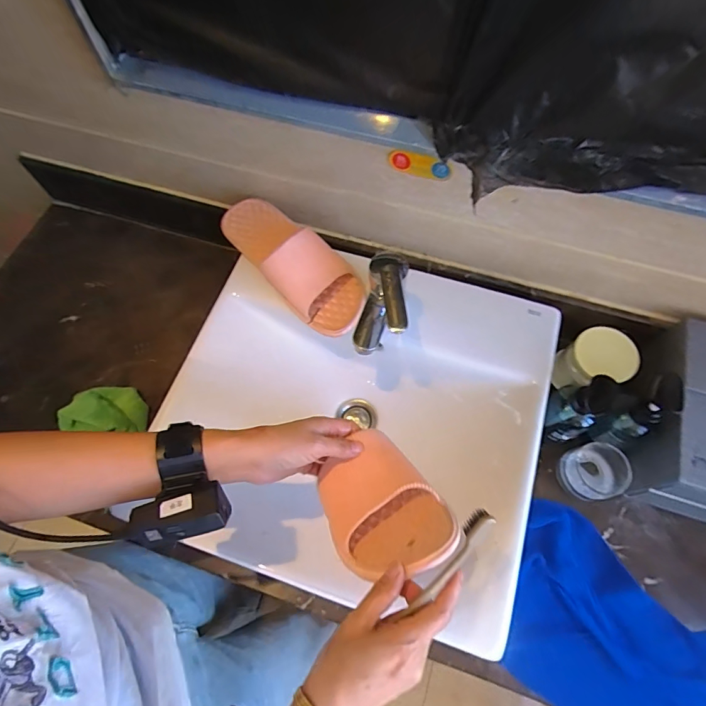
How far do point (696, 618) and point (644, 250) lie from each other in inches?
18.57

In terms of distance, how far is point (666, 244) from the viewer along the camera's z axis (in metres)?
0.523

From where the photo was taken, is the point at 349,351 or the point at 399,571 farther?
the point at 349,351

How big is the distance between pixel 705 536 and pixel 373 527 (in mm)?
514

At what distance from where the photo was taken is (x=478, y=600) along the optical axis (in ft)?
1.515

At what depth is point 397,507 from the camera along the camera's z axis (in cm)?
42.4

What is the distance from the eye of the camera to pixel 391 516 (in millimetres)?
416

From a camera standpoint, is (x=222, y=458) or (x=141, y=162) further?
(x=141, y=162)

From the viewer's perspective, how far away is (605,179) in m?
0.436

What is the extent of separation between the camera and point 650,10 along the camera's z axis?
1.014 feet

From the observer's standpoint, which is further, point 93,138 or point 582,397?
point 93,138

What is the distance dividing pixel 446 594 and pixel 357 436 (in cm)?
15.6

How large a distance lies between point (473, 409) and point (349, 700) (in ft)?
1.183

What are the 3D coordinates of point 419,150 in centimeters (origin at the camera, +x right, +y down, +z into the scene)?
(7.3, -22.4, 48.4)

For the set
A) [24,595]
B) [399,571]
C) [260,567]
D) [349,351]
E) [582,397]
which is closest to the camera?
[24,595]

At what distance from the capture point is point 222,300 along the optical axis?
2.008 feet

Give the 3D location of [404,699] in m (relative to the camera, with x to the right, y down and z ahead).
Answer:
(0.125, 0.849, 1.073)

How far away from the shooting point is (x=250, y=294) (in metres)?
0.627

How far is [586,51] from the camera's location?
34.4cm

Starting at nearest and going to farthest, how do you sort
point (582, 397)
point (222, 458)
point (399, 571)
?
point (399, 571)
point (222, 458)
point (582, 397)

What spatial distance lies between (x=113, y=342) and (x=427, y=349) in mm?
522

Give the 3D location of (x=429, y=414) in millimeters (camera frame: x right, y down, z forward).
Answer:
(106, 86, 609)

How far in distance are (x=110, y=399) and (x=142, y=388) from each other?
0.167ft
